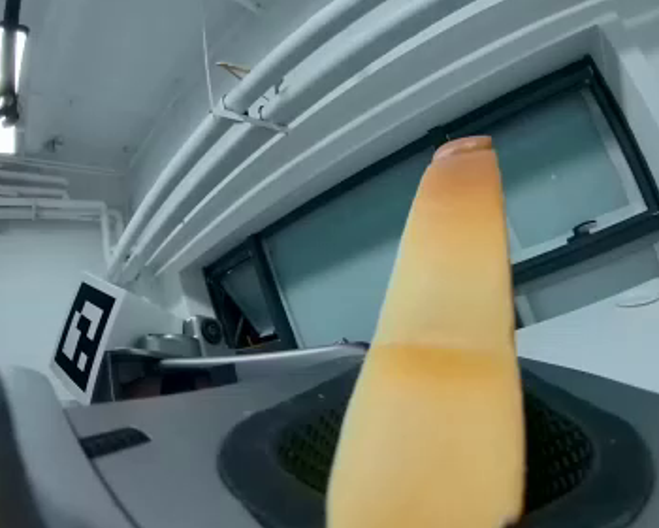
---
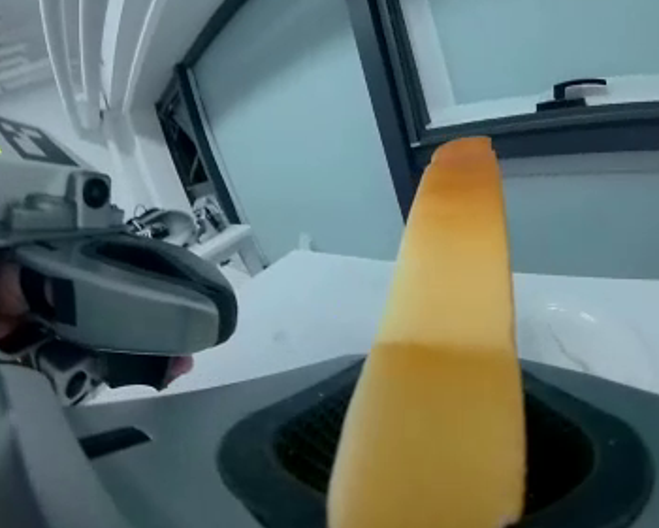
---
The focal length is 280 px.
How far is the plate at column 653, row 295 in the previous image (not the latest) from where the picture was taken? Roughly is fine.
19 inches.
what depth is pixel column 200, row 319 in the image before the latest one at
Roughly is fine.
8 inches.
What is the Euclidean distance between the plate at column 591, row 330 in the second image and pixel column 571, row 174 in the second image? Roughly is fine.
20 inches.
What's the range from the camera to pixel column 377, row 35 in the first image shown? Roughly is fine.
34 inches.
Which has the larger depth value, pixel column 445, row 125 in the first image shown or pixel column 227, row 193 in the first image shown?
Pixel column 227, row 193 in the first image shown.
